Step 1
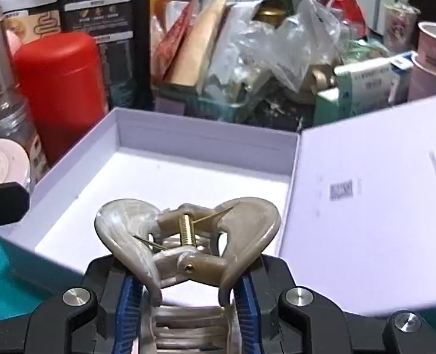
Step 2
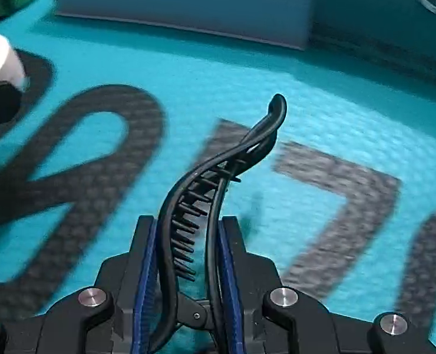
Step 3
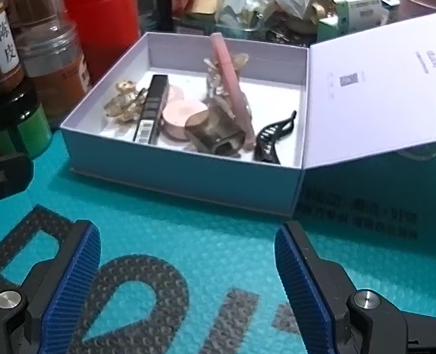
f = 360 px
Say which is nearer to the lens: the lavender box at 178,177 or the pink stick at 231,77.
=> the lavender box
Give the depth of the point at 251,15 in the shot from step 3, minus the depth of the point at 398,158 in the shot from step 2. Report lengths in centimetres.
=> 31.4 cm
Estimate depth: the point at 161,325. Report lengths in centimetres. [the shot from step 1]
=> 11.6 cm
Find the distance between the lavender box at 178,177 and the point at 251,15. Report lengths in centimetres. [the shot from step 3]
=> 31.8 cm
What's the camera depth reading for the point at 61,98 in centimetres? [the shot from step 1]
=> 35.0 cm
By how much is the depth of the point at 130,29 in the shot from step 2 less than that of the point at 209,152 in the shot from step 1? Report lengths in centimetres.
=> 15.4 cm
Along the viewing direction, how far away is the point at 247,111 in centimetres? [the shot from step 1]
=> 49.6 cm
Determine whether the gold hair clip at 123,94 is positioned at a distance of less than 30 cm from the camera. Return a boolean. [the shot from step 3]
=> false
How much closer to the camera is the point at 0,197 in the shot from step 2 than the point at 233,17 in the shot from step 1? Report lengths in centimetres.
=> 28.7 cm
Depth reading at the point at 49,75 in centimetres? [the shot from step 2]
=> 23.8 cm
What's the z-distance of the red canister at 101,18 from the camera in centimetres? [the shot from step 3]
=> 38.7 cm
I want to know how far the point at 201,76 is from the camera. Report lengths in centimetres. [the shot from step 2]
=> 23.0 cm
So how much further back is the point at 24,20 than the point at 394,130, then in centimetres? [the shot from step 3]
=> 7.8 cm
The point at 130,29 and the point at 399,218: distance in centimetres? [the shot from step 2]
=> 23.4 cm
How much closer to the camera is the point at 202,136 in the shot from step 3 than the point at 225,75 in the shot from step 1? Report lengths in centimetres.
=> 13.1 cm
